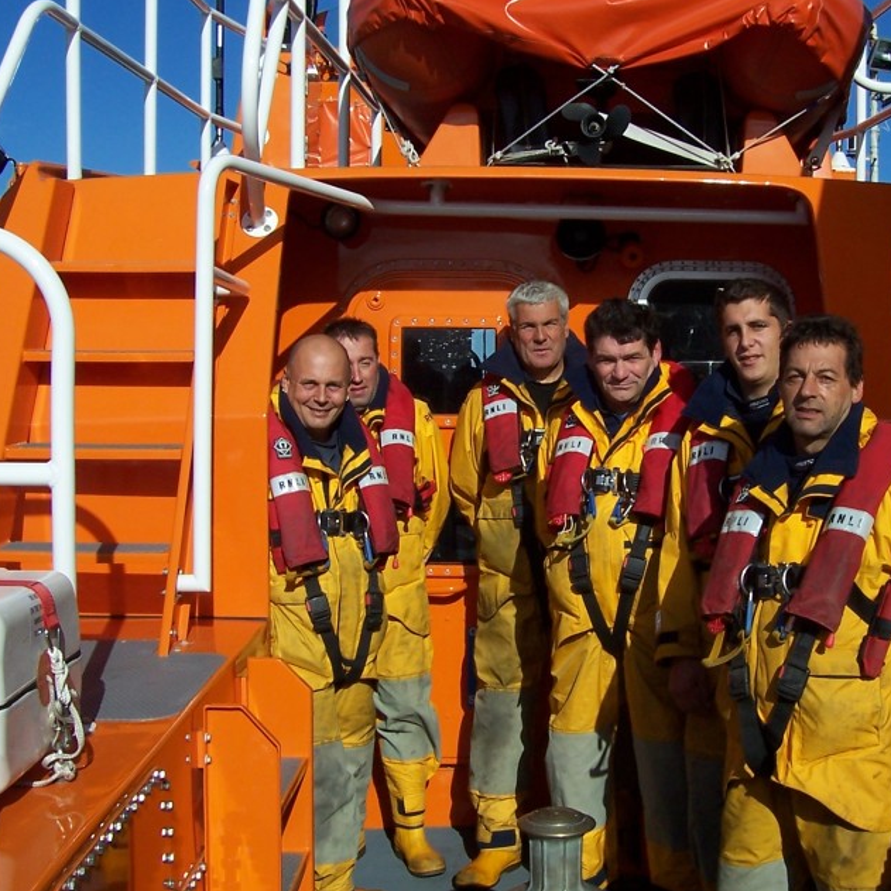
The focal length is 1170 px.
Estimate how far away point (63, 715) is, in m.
1.86
